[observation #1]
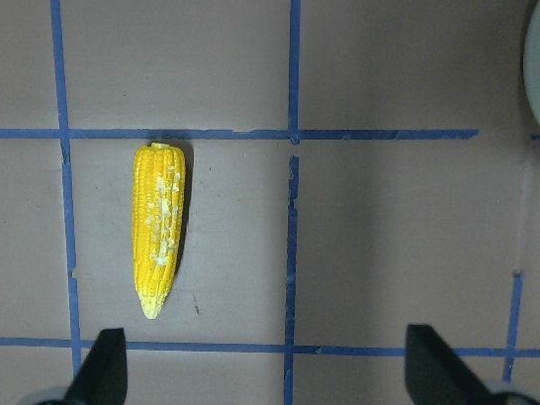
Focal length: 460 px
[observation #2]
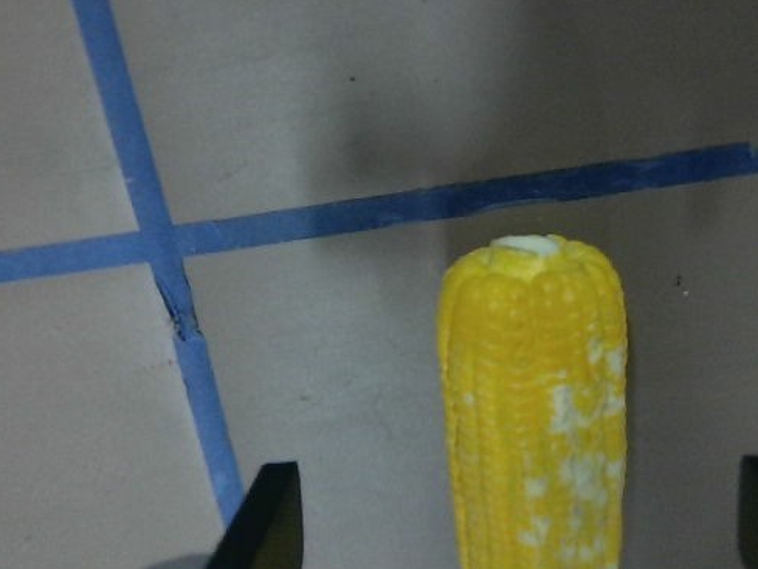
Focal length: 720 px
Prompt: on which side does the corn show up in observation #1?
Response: Left.

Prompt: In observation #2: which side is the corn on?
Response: Right.

